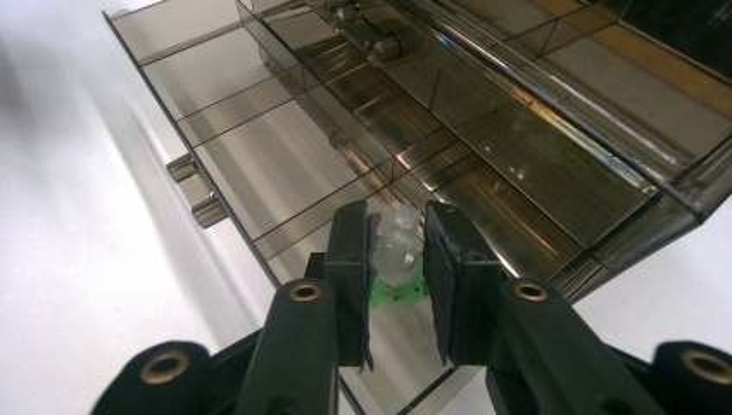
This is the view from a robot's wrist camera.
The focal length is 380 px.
| Distance (the spot at (273, 73), the drawer @ (259, 130)) (centimetres) | 5.3 |
| the drawer @ (259, 130) distance from lens (centimetres) | 22.9 |
| estimated 3D distance, the spot at (484, 355) to the spot at (346, 312) (centimetres) | 2.9 |
| the spot at (484, 355) depth from viewpoint (centimetres) | 7.5 |
| the spot at (649, 234) observed depth (centimetres) | 9.1 |
| closer to camera (the spot at (273, 73) vs the spot at (256, 261)) | spot at (256, 261) |
| which farther the spot at (104, 75) vs the spot at (432, 82) | spot at (104, 75) |
| the spot at (104, 75) to the spot at (432, 82) dist (centimetres) | 23.2 |
